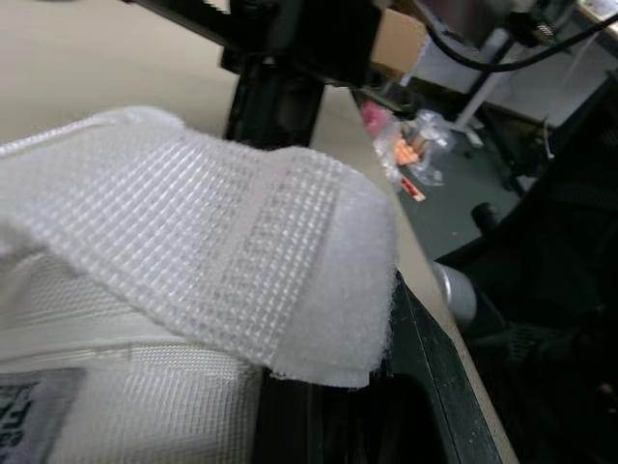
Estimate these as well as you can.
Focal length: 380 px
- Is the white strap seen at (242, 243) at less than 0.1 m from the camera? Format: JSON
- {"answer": true}
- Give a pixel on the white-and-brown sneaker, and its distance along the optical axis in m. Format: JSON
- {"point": null, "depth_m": null}
